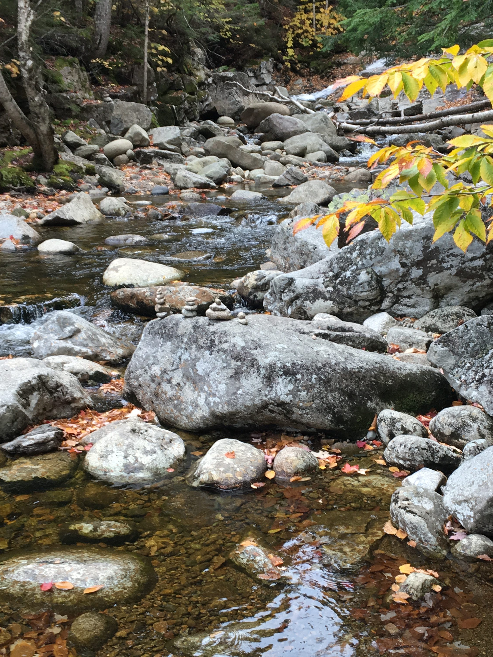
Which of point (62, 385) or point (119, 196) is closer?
point (62, 385)

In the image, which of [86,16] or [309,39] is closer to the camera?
[86,16]

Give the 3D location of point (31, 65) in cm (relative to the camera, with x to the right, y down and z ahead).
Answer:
(-525, -644, 1501)

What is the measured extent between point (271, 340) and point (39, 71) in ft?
50.8

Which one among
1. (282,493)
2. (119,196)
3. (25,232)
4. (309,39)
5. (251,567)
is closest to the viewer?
(251,567)

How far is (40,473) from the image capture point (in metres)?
4.72

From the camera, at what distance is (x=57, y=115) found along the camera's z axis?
20.4 m

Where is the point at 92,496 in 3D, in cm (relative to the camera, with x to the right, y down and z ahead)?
(-116, 127, 443)

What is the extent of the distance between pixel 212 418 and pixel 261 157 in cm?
1764

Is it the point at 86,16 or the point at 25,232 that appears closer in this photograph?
the point at 25,232

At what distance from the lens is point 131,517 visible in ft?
13.6

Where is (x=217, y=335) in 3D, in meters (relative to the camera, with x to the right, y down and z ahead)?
(-0.27, 0.07, 5.45)

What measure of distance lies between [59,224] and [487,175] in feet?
41.3

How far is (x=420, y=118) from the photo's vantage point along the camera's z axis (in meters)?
13.8

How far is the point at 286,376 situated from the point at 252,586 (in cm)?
201

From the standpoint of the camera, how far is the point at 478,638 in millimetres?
2967

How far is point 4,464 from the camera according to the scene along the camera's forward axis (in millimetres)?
4865

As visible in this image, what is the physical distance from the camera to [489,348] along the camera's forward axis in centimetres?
489

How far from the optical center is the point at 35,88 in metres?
15.3

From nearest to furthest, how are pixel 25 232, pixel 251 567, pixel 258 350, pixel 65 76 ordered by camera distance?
pixel 251 567 < pixel 258 350 < pixel 25 232 < pixel 65 76

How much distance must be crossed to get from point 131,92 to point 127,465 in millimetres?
21773

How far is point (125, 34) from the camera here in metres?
25.3

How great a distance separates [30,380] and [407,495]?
3.56 m
